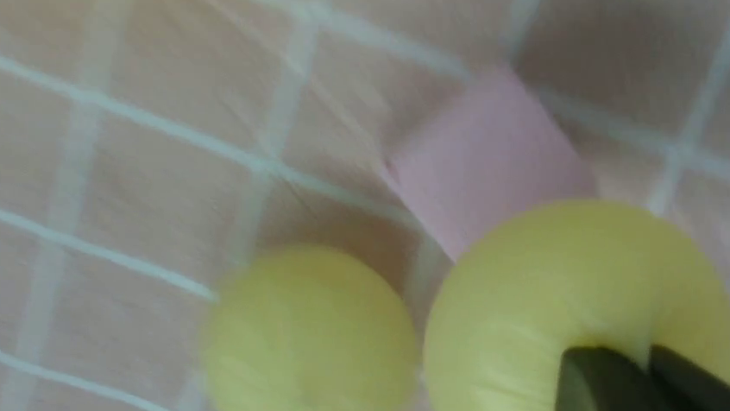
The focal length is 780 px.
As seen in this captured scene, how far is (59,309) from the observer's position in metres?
0.207

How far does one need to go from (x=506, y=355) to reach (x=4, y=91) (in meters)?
0.144

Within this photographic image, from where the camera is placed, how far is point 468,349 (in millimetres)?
110

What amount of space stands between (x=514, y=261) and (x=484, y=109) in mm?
55

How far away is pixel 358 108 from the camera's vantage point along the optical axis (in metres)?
0.189

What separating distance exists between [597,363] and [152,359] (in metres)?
0.145

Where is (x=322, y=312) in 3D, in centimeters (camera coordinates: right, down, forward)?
(-0.9, 2.4, 17.2)

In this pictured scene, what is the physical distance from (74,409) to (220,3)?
12.0cm

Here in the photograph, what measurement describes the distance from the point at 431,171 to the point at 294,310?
0.141 ft

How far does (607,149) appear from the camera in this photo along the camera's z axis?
19.3 centimetres

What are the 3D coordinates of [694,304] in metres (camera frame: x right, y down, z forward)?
(0.045, 0.014, 0.111)

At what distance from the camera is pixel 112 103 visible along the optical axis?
190mm

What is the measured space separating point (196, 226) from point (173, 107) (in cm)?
3.1

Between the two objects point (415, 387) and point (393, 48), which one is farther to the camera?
point (415, 387)

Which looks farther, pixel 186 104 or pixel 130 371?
pixel 130 371

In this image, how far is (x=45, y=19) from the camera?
0.602 feet

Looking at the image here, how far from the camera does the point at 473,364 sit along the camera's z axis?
0.109 m

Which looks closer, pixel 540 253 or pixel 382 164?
pixel 540 253

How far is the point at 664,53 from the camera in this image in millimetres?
191

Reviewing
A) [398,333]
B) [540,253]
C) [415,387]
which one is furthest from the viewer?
[415,387]

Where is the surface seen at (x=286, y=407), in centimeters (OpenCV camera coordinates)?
(-1.8, 4.6, 17.7)

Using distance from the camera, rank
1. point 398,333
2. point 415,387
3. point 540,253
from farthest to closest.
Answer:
point 415,387
point 398,333
point 540,253

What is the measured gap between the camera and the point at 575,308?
10.5cm
